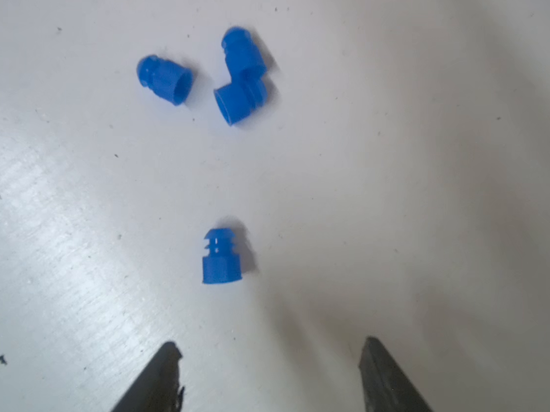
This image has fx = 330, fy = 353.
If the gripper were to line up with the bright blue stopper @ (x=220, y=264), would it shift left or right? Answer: left
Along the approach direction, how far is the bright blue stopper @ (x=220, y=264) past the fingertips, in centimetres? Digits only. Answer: 4.9
